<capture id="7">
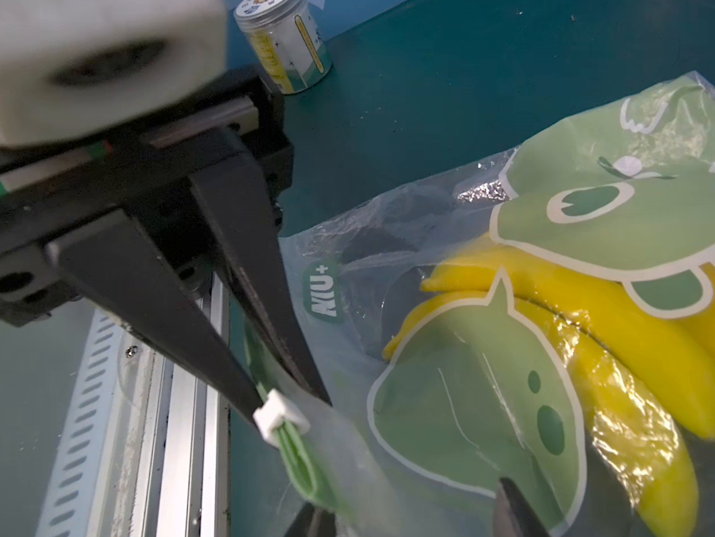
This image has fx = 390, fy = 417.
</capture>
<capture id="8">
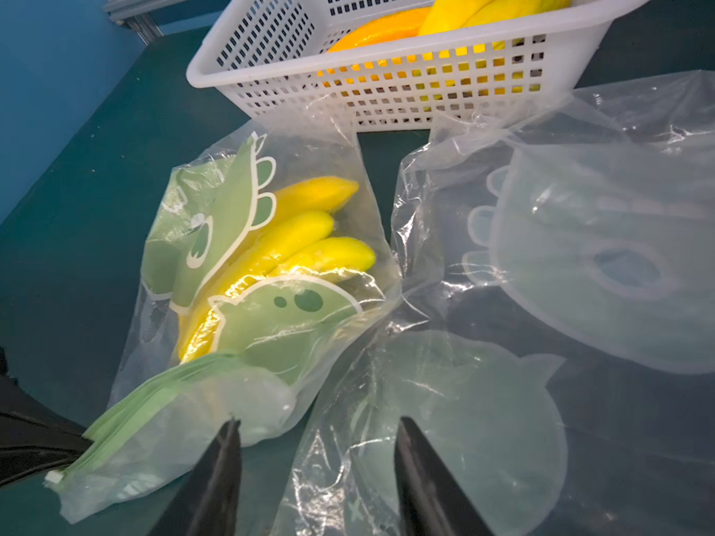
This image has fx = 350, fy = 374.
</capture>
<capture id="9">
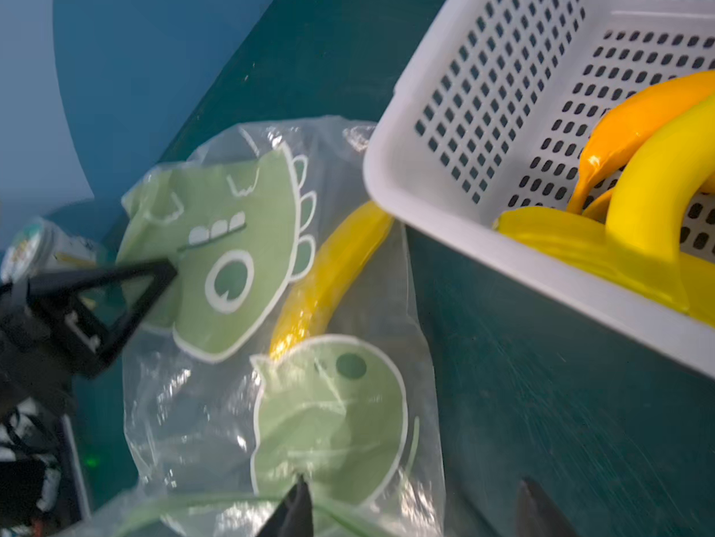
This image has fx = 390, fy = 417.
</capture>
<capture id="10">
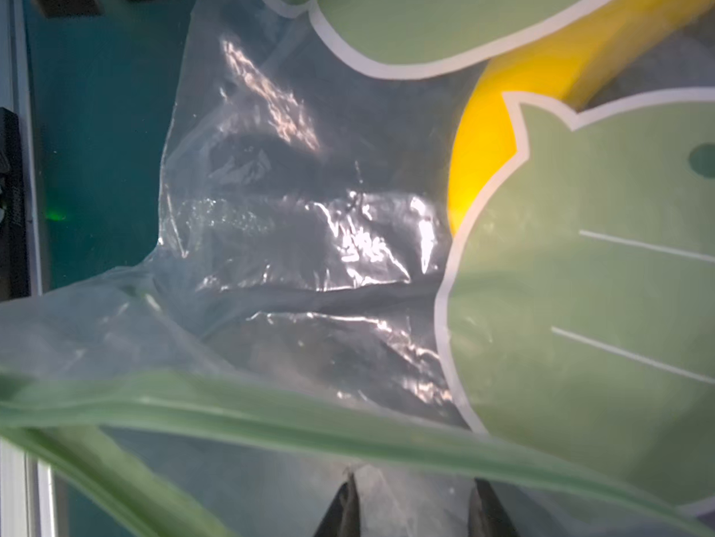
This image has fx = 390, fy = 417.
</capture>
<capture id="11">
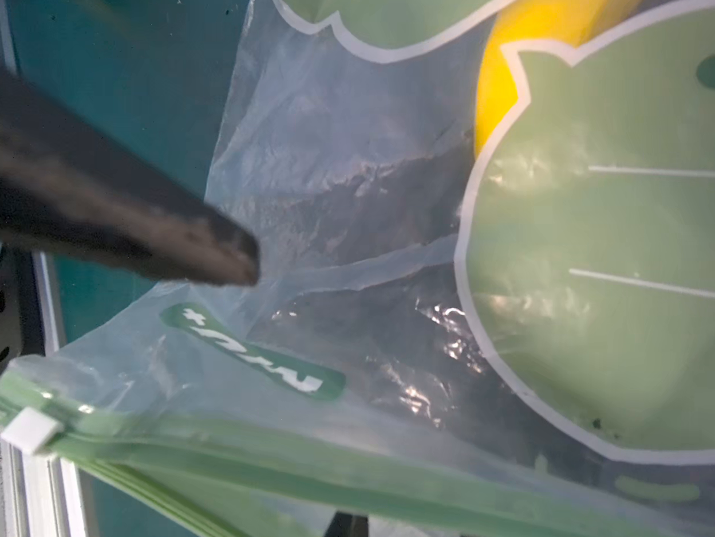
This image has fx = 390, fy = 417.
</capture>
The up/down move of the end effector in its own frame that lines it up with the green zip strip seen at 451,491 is 0.3 in up.
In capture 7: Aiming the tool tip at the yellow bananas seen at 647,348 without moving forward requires 3.3 in right and 0.5 in up.
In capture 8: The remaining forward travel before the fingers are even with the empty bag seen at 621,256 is 5.0 in.
